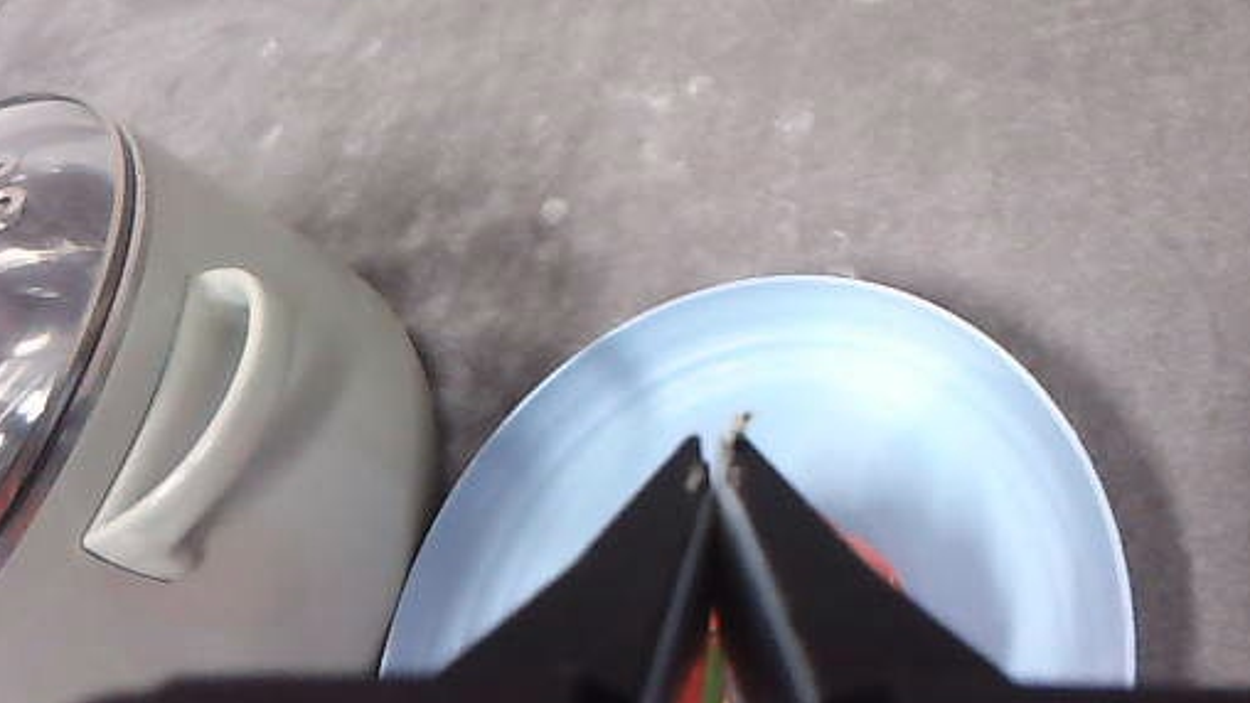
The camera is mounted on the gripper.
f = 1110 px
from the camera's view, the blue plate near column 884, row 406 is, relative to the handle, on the right.
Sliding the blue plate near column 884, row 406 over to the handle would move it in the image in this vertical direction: down.
